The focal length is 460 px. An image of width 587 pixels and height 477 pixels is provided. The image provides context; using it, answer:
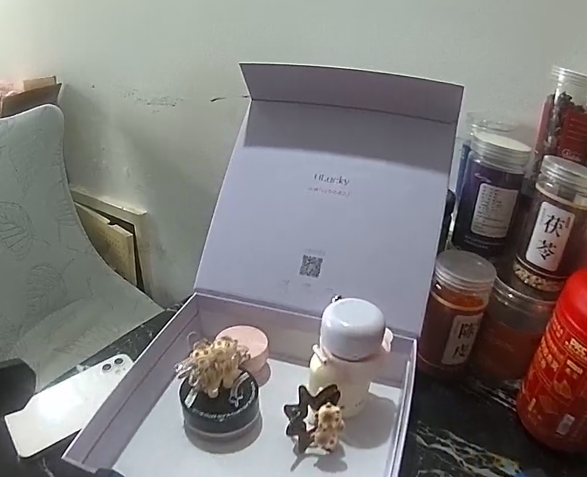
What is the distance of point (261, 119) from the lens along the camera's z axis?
491 mm

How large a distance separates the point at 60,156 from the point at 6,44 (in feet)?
2.532

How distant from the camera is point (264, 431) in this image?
35.8 centimetres

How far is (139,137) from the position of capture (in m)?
0.932

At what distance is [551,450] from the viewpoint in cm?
33.9

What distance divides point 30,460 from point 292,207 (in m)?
0.343

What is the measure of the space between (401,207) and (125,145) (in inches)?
29.67

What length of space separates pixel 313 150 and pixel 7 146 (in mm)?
764

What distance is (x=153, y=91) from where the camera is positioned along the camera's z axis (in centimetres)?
85.7

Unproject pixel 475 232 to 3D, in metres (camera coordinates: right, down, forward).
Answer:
(0.177, -0.011, 0.422)

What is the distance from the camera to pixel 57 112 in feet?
3.075

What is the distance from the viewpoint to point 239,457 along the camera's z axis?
333 mm

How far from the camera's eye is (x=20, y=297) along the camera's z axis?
0.830 metres

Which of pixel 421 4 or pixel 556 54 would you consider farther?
pixel 421 4

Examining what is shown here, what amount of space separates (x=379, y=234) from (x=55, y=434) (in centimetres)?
35.0

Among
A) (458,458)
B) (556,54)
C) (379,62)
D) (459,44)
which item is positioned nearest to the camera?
(458,458)

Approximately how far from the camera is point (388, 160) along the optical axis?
0.445 meters

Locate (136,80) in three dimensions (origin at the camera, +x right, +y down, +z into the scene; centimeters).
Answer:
(-32.7, -34.5, 88.2)

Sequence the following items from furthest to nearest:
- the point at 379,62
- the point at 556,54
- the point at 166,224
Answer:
the point at 166,224 > the point at 379,62 > the point at 556,54

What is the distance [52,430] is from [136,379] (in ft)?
0.325

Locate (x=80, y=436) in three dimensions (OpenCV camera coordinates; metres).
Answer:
(-0.157, 0.134, 0.279)

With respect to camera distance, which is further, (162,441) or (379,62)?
(379,62)

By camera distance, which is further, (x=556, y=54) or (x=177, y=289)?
(x=177, y=289)
